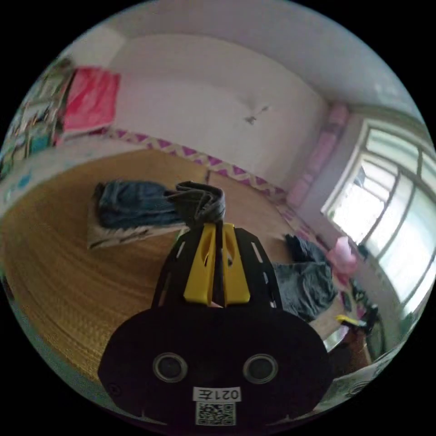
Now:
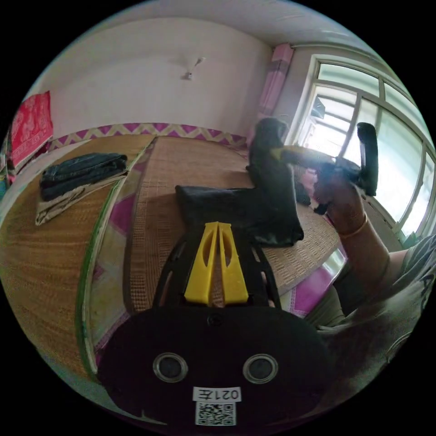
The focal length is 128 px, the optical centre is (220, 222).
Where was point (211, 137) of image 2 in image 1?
[256, 185]
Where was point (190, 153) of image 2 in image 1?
[239, 205]
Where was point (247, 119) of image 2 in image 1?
[293, 175]
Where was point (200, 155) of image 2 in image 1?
[248, 209]
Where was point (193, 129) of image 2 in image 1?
[242, 173]
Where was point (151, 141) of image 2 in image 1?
[205, 176]
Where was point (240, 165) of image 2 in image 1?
[280, 229]
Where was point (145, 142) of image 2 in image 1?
[199, 176]
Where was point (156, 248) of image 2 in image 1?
hidden
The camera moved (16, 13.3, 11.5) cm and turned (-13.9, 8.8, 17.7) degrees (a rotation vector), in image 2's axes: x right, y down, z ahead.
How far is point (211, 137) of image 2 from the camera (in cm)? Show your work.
Same point in image 1: (256, 185)
Lens distortion: too large to triangulate
Estimated depth ~ 187.1 cm
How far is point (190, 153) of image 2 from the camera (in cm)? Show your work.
Same point in image 1: (239, 205)
Lens distortion: too large to triangulate
Estimated depth ~ 98.7 cm
